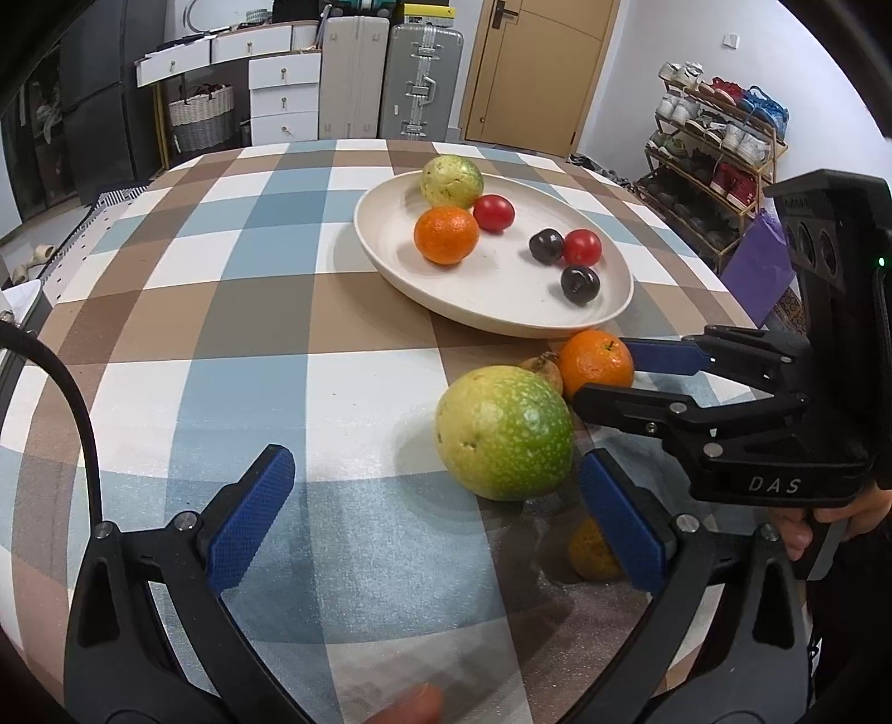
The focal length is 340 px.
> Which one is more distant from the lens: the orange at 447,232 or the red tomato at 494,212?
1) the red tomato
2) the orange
1
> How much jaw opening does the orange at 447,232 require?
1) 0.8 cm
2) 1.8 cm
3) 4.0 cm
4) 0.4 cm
3
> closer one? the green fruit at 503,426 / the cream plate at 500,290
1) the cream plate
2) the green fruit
2
